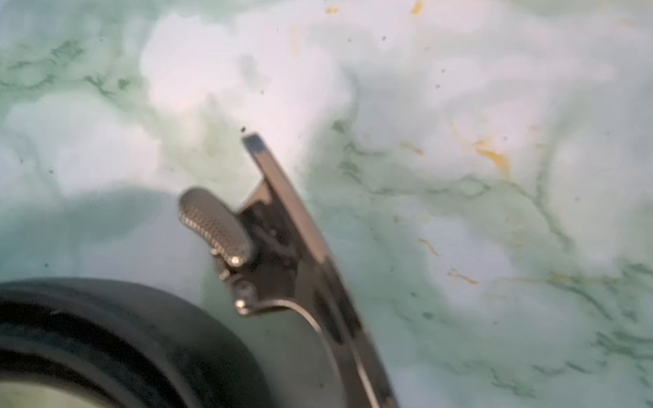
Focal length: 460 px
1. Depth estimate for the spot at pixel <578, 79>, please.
11.7 centimetres
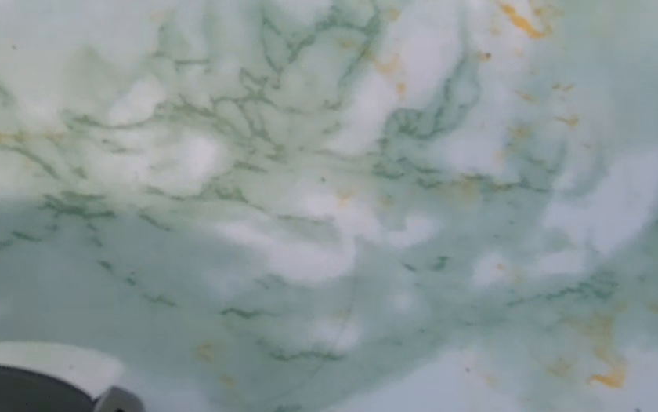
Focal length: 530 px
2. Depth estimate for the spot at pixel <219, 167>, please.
10.9 centimetres
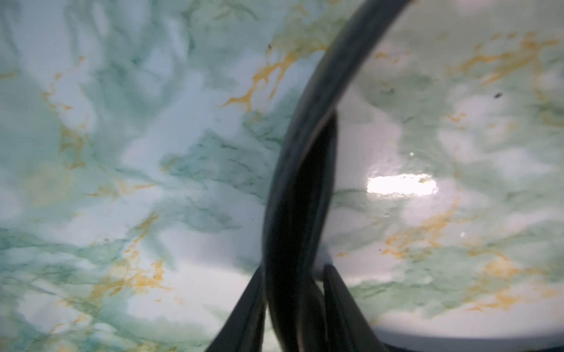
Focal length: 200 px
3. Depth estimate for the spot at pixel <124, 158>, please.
7.8 centimetres
